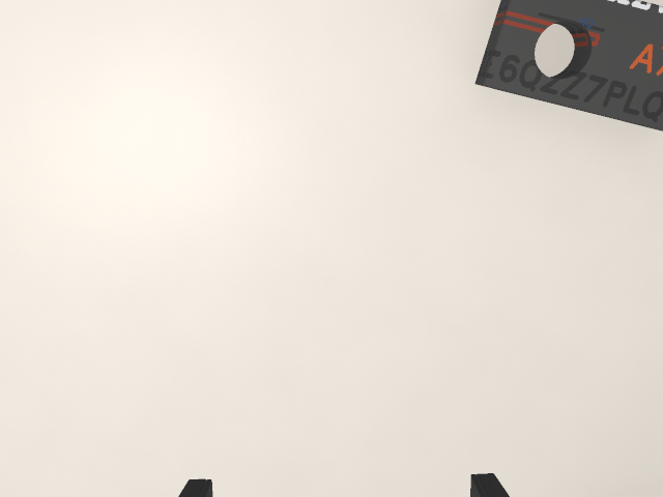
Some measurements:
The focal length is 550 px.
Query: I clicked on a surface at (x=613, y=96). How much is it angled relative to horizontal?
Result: about 0 deg
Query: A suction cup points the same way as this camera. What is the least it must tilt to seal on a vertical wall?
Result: about 70 deg
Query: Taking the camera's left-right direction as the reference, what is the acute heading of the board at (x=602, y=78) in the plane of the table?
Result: about 13 deg
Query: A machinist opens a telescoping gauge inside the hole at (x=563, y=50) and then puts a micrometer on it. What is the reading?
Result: about 1.6 centimeters
